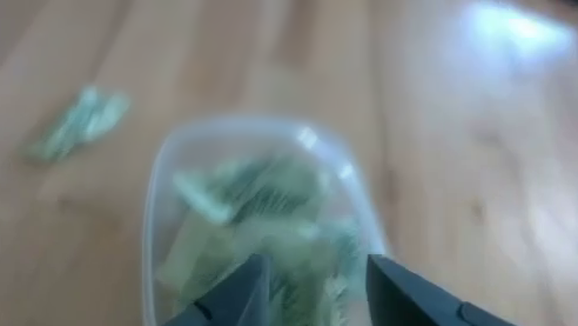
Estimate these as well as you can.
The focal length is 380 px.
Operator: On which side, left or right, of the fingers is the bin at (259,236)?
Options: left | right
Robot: left
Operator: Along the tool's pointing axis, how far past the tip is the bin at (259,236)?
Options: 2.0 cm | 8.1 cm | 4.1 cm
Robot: 4.1 cm
